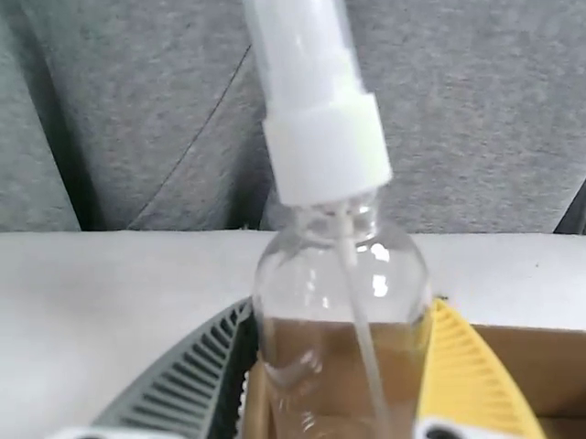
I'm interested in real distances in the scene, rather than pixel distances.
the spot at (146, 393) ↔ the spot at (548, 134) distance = 0.273 metres
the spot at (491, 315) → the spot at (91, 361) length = 0.205 metres
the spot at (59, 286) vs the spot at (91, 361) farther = the spot at (59, 286)
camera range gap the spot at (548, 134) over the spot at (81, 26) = 0.045 metres
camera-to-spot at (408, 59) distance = 0.226 metres
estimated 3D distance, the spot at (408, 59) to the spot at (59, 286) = 0.226 metres
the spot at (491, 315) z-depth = 0.226 metres
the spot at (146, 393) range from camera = 0.080 metres
